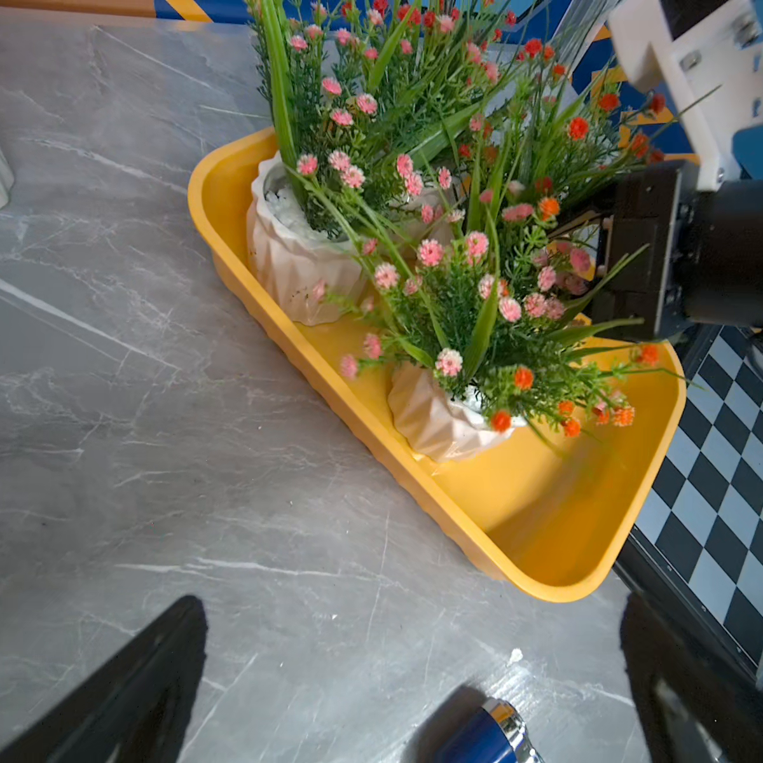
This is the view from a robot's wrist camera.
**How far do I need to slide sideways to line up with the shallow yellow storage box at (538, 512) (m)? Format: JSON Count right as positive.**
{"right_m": 0.095}

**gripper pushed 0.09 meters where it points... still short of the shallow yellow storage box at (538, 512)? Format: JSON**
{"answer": true}

